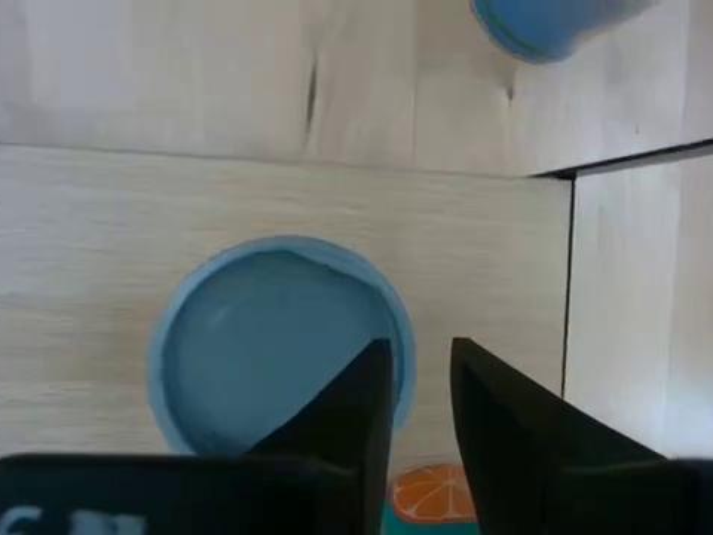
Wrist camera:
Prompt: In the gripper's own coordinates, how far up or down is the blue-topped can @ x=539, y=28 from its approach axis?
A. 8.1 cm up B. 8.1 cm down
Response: A

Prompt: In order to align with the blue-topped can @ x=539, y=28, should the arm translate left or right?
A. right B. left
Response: A

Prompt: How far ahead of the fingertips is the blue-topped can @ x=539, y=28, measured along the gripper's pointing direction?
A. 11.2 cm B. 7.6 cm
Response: A

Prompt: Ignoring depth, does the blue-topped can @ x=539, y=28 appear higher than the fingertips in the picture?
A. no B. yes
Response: B

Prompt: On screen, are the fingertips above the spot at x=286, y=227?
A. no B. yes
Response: A

